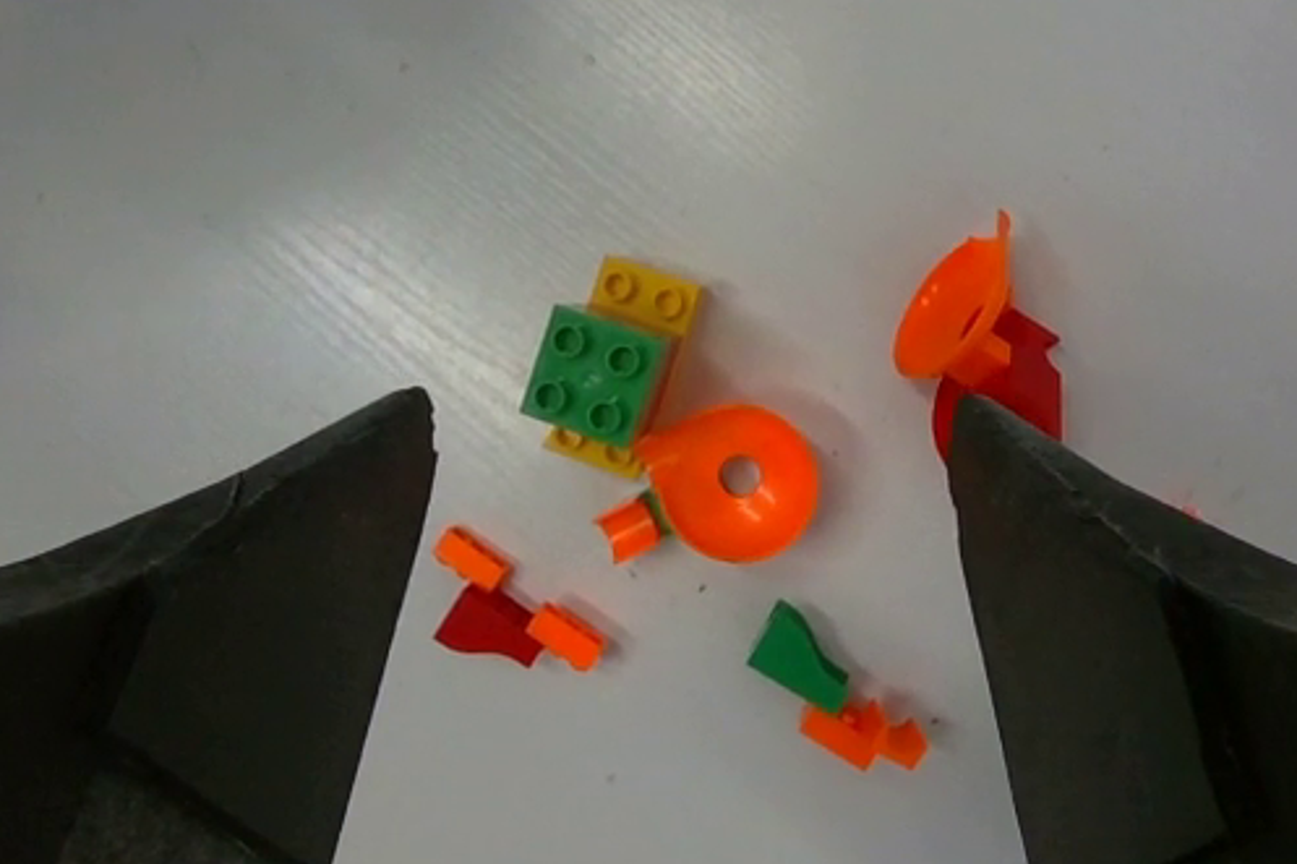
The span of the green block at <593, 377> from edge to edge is four centimetres.
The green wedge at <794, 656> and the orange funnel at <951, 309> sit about twelve centimetres from each other.
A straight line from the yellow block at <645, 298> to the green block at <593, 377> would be four centimetres long.
